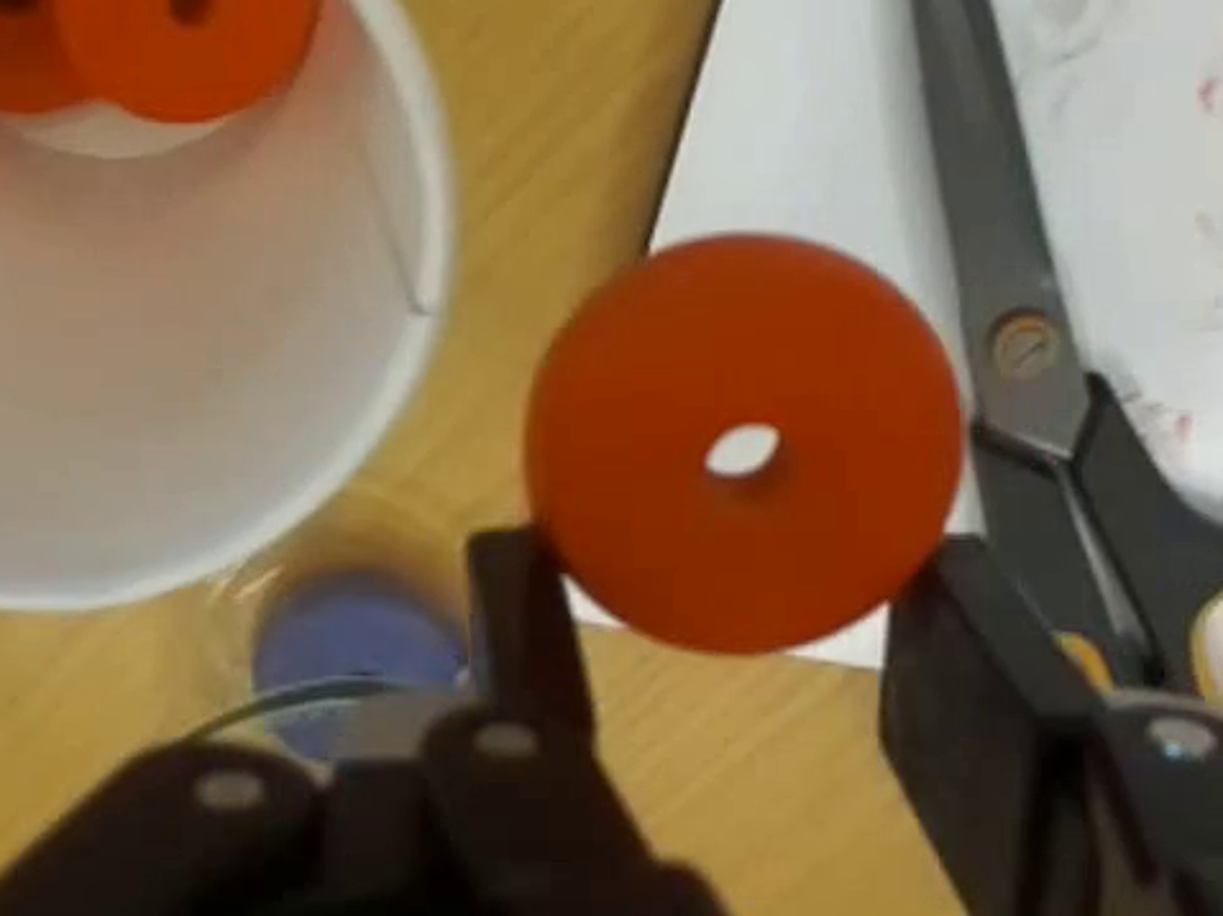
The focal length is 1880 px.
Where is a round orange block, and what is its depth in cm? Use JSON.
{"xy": [745, 333], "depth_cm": 16.1}
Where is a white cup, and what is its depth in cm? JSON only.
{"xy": [16, 346], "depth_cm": 23.6}
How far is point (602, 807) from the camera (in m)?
0.119
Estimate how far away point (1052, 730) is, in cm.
13.2
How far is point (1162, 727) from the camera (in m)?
0.128
